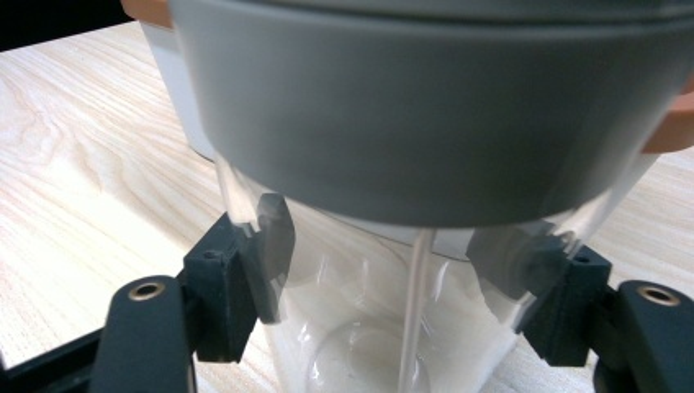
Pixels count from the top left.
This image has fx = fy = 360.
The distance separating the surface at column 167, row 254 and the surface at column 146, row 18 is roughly 0.114m.
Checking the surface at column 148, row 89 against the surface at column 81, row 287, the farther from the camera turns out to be the surface at column 148, row 89.
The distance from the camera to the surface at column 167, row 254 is 0.175m.
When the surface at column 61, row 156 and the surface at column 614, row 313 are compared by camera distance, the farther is the surface at column 61, row 156.
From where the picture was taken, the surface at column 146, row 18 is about 0.168m away.
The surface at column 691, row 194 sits 0.217m from the camera.
